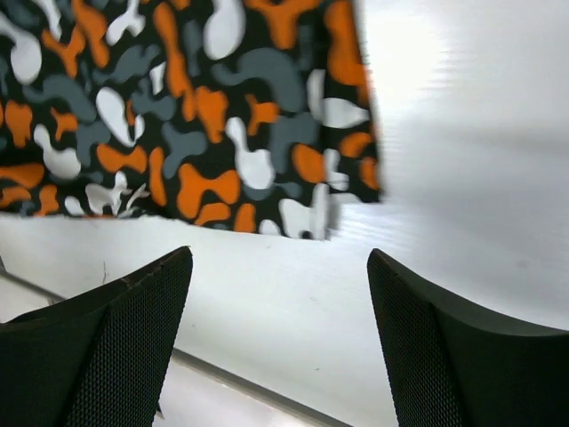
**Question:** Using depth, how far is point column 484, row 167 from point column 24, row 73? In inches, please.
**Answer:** 16.1 inches.

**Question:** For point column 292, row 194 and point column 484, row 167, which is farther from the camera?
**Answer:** Point column 292, row 194.

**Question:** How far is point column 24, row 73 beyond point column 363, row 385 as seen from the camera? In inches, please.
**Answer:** 1.7 inches.

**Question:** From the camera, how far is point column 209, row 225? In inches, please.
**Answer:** 11.5 inches.

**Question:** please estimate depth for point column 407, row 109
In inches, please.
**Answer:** 7.9 inches.

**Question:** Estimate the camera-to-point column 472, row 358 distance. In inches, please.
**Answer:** 2.5 inches.

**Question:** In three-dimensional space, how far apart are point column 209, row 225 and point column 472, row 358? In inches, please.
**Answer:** 9.9 inches.

